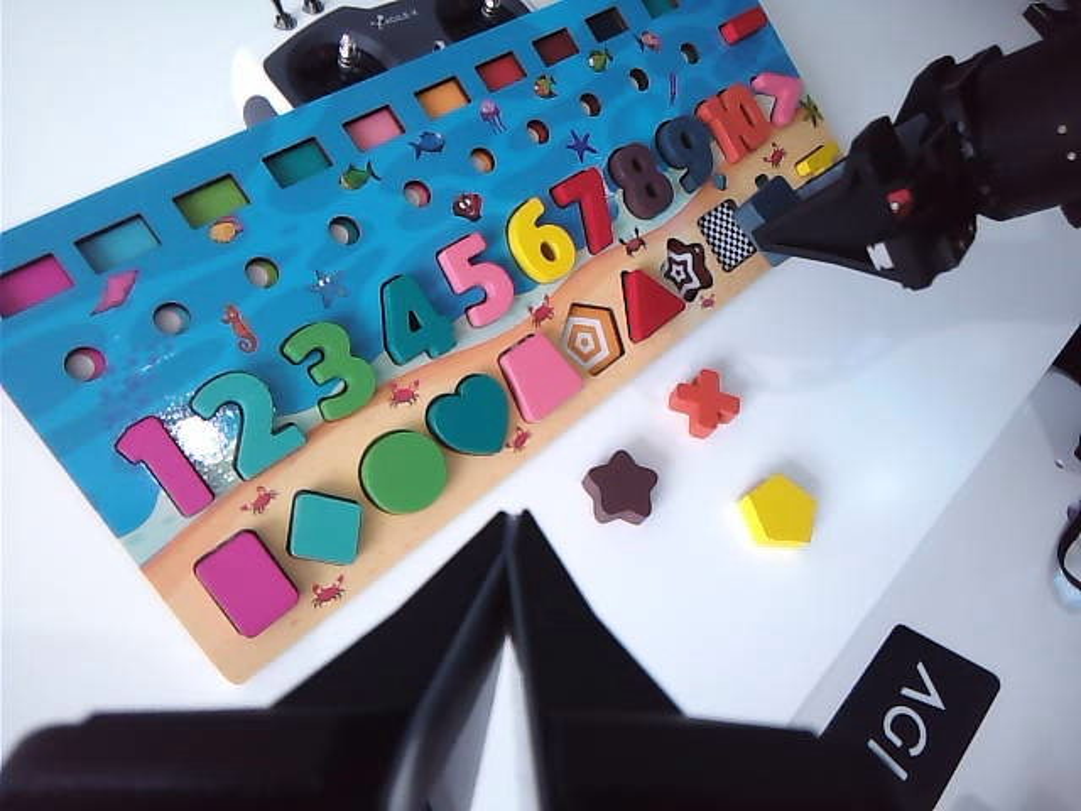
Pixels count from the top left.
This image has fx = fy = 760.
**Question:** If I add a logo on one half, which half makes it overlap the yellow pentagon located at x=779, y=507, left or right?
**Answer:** right

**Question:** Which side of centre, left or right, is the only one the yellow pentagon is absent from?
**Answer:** left

